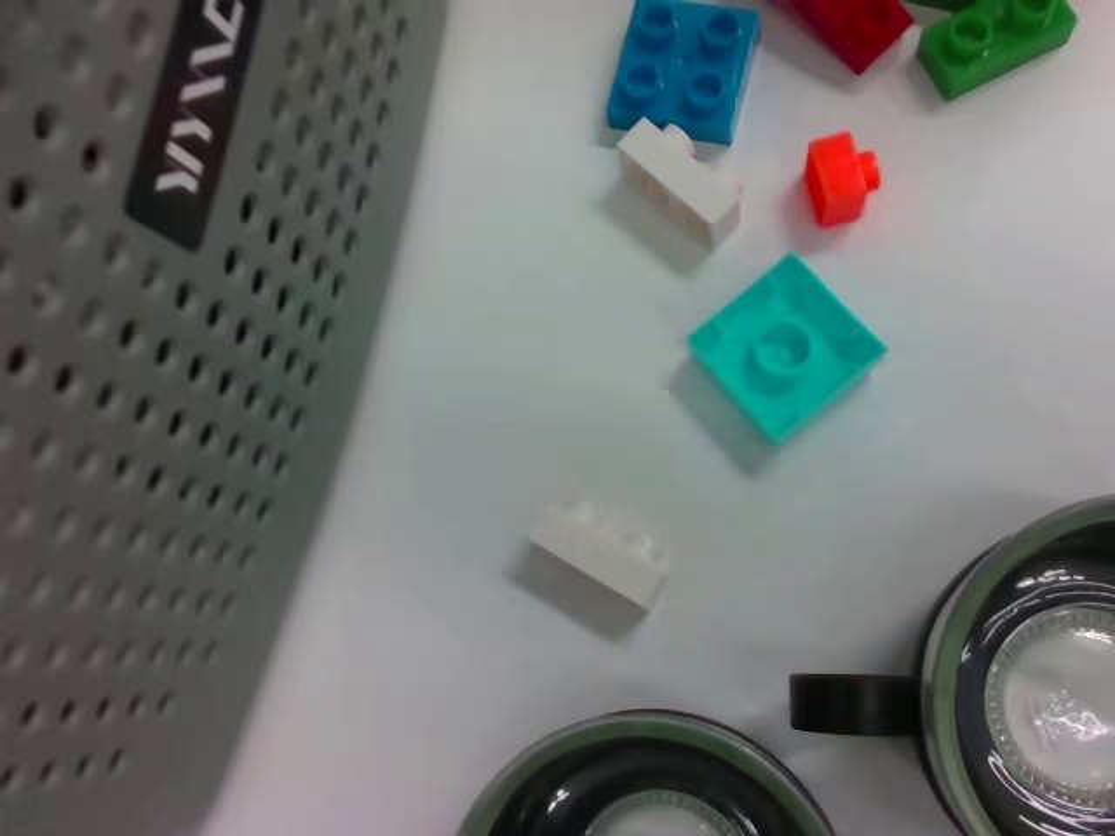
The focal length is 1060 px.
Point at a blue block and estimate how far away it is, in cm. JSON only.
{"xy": [784, 349], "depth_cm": 24.4}
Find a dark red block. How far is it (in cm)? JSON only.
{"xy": [858, 30], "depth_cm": 25.5}
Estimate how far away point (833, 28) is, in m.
0.257
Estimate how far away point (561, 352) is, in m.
0.262
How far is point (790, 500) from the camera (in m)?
0.244
